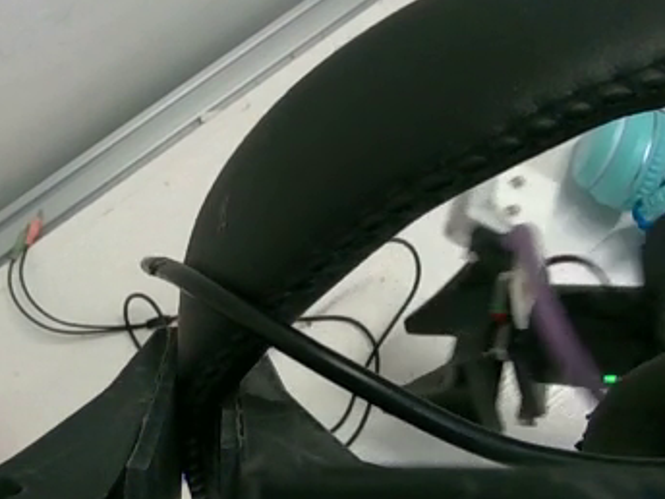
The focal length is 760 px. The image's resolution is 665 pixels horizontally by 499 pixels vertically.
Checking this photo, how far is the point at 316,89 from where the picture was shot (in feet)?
0.318

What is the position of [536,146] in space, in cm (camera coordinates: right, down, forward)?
(2.1, -1.1, 8.3)

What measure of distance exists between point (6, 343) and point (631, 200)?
513mm

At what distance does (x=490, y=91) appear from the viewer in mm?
83

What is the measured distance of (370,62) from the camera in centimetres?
9.2

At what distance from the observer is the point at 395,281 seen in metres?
0.628

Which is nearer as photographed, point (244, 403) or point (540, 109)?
point (540, 109)

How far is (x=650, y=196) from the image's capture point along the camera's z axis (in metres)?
0.613

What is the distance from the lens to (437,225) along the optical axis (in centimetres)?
64.9

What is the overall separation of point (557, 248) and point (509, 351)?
25.4 cm

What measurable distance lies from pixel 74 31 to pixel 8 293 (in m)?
0.225

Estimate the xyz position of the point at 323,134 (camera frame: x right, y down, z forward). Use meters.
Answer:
(-0.001, -0.014, 0.093)

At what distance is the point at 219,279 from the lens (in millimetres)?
102

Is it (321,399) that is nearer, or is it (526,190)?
(321,399)

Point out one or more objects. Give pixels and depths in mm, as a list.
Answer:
- headband [480, 78]: 84 mm

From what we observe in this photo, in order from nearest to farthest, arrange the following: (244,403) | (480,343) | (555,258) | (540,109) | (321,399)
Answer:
(540,109), (244,403), (480,343), (321,399), (555,258)

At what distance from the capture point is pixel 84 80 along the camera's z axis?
0.642m

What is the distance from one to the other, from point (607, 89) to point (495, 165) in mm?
13
